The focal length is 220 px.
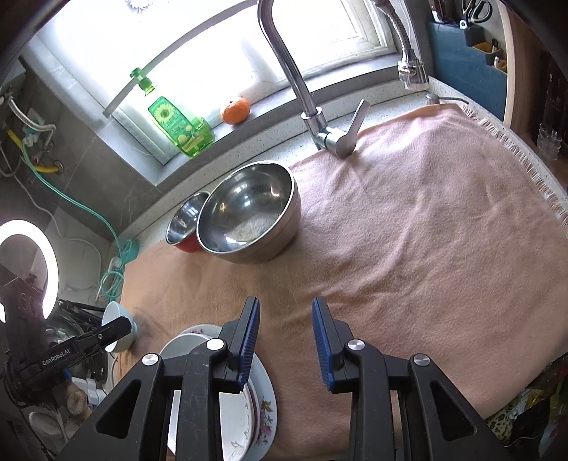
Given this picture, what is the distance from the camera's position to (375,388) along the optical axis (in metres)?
0.053

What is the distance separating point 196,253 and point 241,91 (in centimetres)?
43.6

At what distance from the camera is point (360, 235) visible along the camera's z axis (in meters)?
0.253

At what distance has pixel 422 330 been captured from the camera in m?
0.177

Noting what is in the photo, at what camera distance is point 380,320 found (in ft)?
0.655

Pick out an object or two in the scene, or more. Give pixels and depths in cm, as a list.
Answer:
- tap [312, 116]: 30.9 cm

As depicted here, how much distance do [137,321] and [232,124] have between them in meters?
0.498

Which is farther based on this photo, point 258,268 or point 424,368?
point 258,268

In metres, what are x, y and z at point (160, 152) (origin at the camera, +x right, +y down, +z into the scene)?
(-0.384, -0.289, 0.550)

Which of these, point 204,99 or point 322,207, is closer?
point 322,207

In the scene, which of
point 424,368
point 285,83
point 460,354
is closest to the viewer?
point 424,368

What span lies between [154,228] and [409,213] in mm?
656

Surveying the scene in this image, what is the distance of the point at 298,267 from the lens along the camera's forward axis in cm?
27.1

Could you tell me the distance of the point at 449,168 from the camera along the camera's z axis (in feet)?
0.756

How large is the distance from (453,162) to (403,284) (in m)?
0.202

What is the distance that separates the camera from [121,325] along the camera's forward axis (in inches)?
6.61

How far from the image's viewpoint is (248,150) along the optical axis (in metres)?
0.491

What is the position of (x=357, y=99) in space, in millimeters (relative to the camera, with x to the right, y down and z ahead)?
(168, -342, 408)
